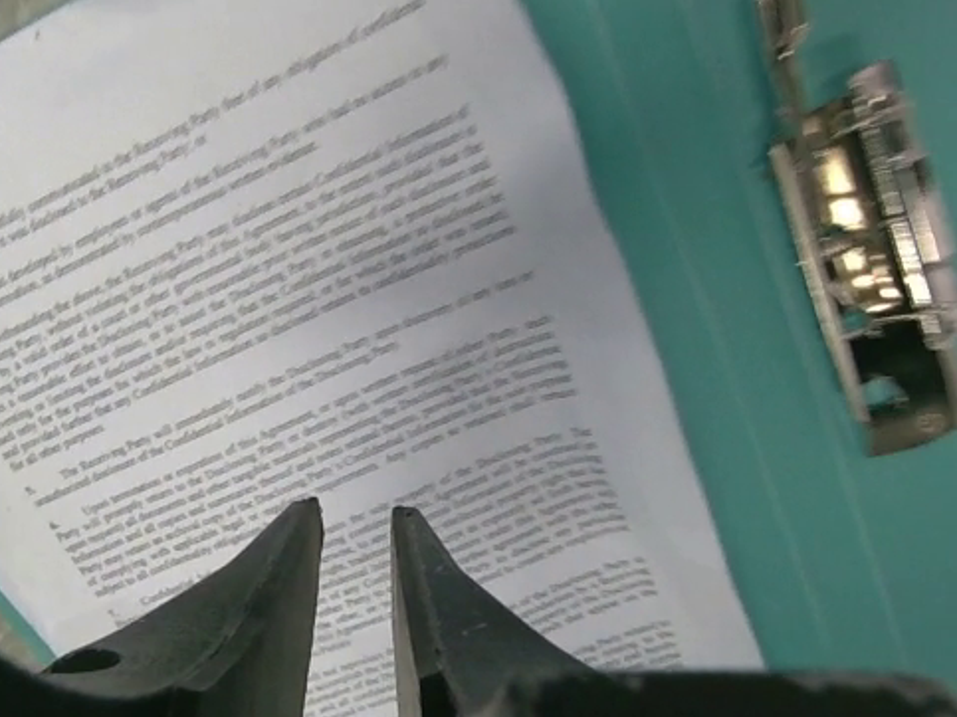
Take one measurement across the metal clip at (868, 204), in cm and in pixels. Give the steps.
Physical size ≈ 3.6 cm
Edges: (791, 227), (934, 186)
Apparent size = √((934 - 791)² + (227 - 186)²) = 149 px
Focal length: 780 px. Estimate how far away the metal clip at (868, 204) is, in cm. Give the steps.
Distance = focal length × physical size / apparent size = 780 × 3.6 / 149 = 18.8 cm
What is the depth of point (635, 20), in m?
0.185
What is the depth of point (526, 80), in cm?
19.1
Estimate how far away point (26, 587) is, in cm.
24.6
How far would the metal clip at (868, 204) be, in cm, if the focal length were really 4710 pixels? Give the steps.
Distance = focal length × physical size / apparent size = 4710 × 3.6 / 149 = 113.8 cm
